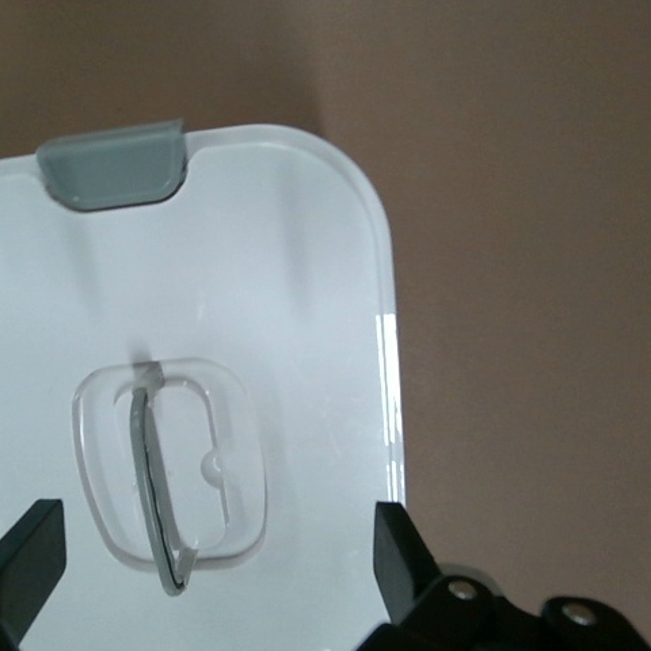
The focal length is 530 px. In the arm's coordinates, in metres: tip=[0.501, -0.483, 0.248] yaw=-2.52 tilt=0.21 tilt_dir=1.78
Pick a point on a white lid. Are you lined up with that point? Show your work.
White lid: pixel (274, 257)
Where the gripper would land: (249, 395)
Gap right in the image ≈ 0.015 m
Gap up in the image ≈ 0.072 m
Image right, in the arm's axes = (cos(yaw), sin(yaw)) = (cos(-2.52), sin(-2.52)) = (-0.813, -0.582)
Image up, in the arm's axes = (-sin(yaw), cos(yaw)) = (0.582, -0.813)
Move = gap right × image right + gap up × image up = 0.015 × (-0.813, -0.582) + 0.072 × (0.582, -0.813) = (0.030, -0.067) m
Goal = tip + move = (0.501, -0.483) + (0.030, -0.067) = (0.531, -0.550) m
Length of the move = √(0.030² + (-0.067)²) = 0.073 m
Lined up (within 0.02 m)? 0.073 ≥ 0.02, so no
